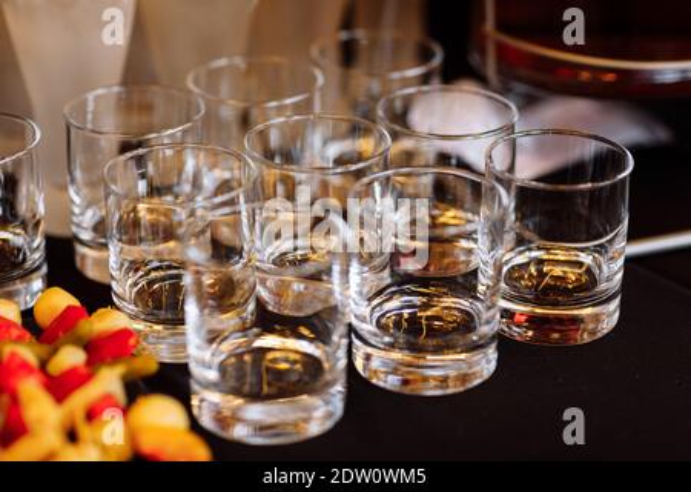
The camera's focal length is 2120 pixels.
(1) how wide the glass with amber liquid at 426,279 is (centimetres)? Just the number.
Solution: 6.8
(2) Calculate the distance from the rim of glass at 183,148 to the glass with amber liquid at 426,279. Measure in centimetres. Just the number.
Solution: 13.4
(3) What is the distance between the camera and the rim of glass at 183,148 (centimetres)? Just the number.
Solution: 102.3
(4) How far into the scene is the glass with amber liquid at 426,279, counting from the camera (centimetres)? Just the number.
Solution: 99.6
